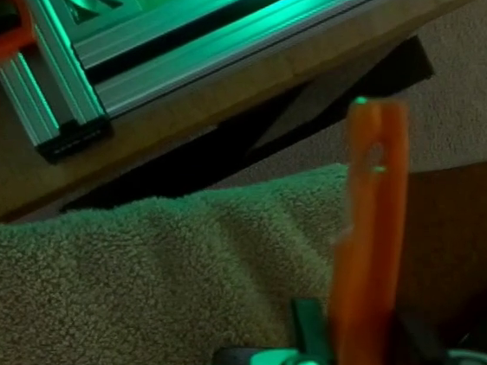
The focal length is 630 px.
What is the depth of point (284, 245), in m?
0.306
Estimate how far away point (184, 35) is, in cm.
31.2
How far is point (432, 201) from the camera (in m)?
0.330
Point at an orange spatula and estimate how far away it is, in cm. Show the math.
Position in the image: (375, 193)
Opposite edges: (334, 252), (400, 259)
Apparent size = sqrt((400 - 334)^2 + (259 - 252)^2) = 66 px
Physical size: about 1.6 cm
Distance from the camera = focal length * physical size / apparent size = 630 * 1.6 / 66 = 15.3 cm
